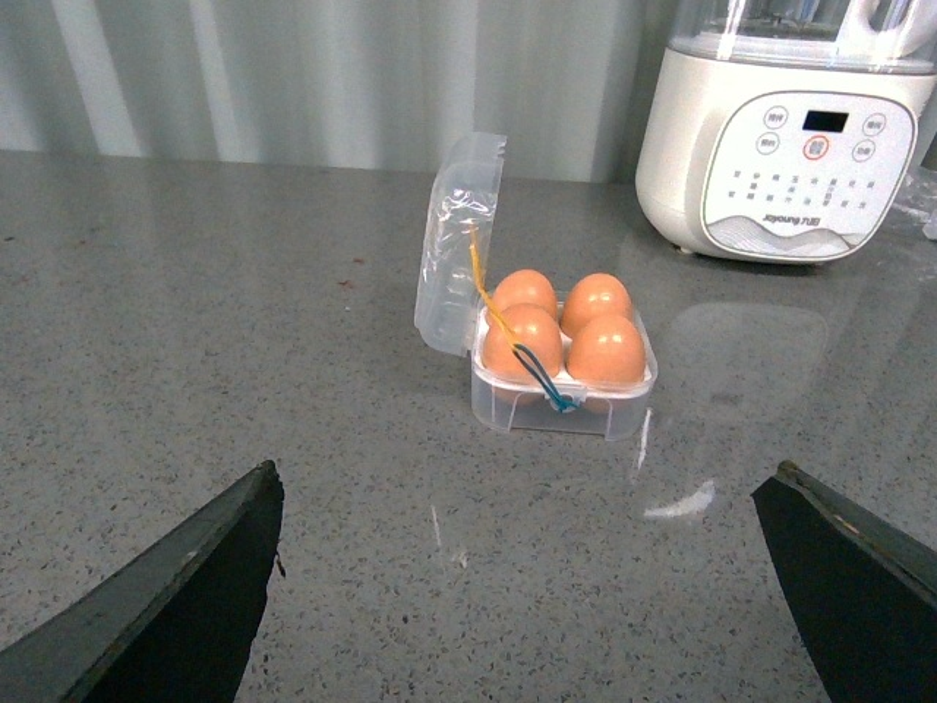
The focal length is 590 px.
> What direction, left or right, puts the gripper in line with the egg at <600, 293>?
Right.
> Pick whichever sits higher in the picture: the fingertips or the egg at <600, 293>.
The egg at <600, 293>.
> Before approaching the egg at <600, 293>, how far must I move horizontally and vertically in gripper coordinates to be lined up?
Right: 67 mm, then down: 63 mm.
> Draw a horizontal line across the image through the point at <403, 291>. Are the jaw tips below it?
Yes.
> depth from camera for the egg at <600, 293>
330 mm.
